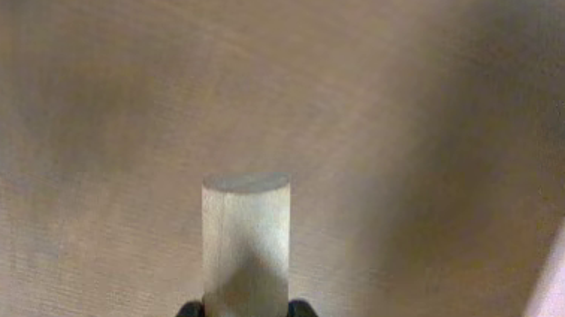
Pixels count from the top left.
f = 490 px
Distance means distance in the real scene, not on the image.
Euclidean distance the spot at 79,251 to the spot at 389,183:
12.4 cm
the spot at 525,219 camera range:
21.7 cm
range the spot at 525,219 to the spot at 408,74:
8.3 cm
farther from lens, the spot at 368,286 or the spot at 79,251:
the spot at 368,286
the spot at 408,74 distance from lens:
20.2 cm
lens-to-spot at 552,5 distance:
21.5 cm
range to the spot at 389,183:
20.2 cm
distance between the spot at 552,5 and the spot at 437,274:
12.6 cm
